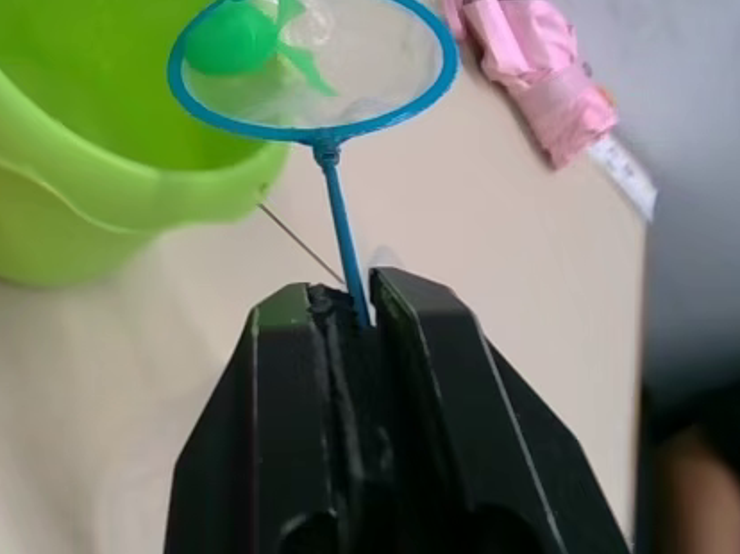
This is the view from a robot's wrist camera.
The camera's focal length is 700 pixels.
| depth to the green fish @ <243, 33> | 7.6 in. |
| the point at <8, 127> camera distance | 6.2 in. |
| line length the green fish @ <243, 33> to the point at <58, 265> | 3.6 in. |
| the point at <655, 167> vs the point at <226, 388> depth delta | 26.6 in. |
